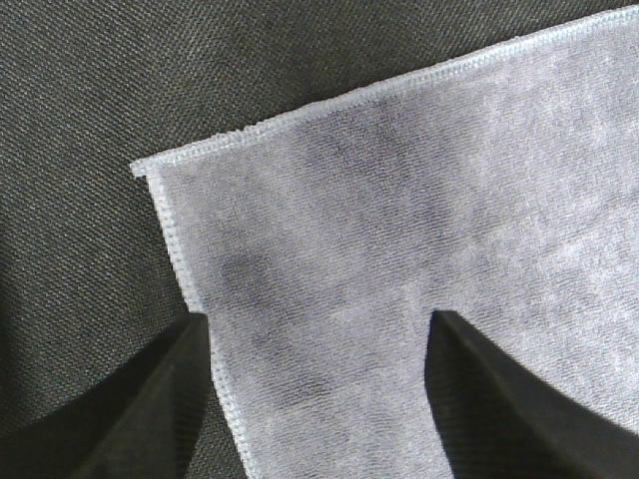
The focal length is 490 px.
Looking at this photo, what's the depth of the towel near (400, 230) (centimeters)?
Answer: 19.8 centimeters
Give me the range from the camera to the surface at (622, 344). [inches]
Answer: 8.0 inches
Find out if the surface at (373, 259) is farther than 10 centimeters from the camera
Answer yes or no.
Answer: Yes
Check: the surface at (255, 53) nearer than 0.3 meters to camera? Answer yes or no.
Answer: Yes
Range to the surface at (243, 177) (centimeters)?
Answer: 19.5 centimeters
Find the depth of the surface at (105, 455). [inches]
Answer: 2.5 inches
